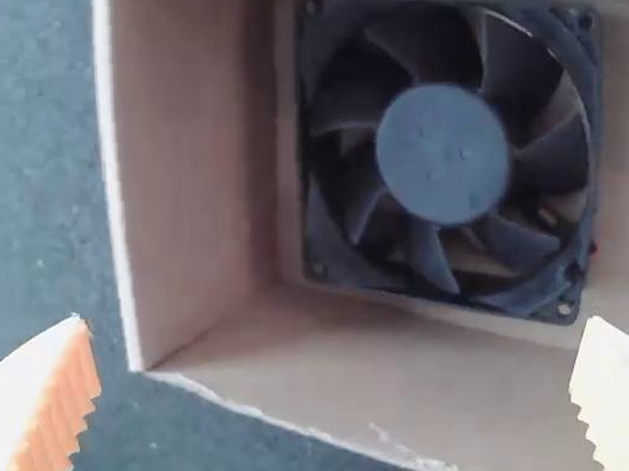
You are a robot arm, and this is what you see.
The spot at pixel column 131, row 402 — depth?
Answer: Around 347 millimetres.
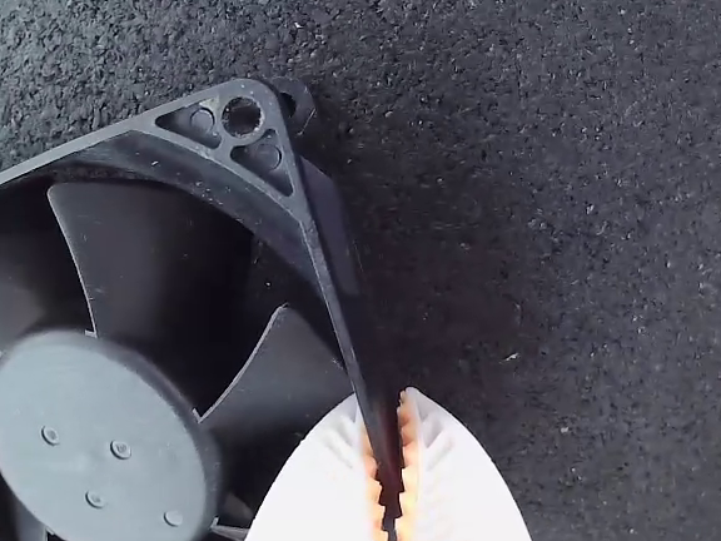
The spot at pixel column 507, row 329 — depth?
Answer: Around 119 millimetres.
